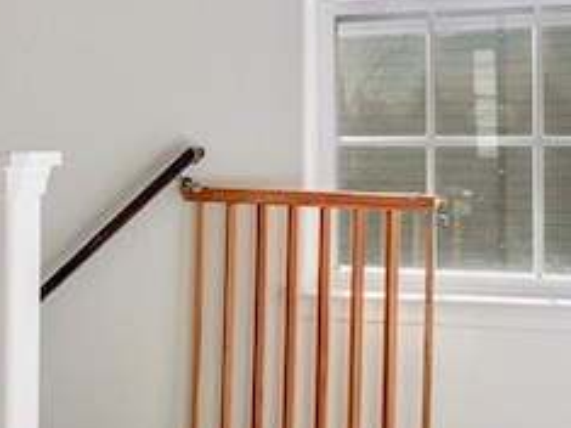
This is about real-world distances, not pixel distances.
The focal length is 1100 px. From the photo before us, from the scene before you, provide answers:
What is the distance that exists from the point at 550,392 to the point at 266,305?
2.42 ft

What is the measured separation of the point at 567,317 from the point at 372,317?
470mm

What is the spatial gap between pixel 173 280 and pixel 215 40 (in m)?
0.68

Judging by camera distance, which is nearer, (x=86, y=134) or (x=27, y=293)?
(x=27, y=293)

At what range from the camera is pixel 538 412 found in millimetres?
2877

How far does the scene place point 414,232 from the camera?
298 cm

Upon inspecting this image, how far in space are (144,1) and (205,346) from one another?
99 centimetres

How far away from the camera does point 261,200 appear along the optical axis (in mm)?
2911

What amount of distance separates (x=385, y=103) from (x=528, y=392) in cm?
82

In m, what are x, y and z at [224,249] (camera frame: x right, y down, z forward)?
(-0.17, 0.10, 3.02)

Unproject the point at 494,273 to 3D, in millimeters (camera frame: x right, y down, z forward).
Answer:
(529, 151, 2961)

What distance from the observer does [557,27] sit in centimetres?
291

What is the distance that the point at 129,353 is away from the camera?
3.13 meters

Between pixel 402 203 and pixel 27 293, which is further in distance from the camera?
pixel 402 203

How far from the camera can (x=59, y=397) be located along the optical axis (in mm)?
3222

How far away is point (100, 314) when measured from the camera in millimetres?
3156

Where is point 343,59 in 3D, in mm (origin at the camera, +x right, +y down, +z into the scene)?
(155, -423, 3041)

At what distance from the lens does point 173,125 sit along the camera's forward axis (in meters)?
3.07

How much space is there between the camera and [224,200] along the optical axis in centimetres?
294

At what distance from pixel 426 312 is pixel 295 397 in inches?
17.3
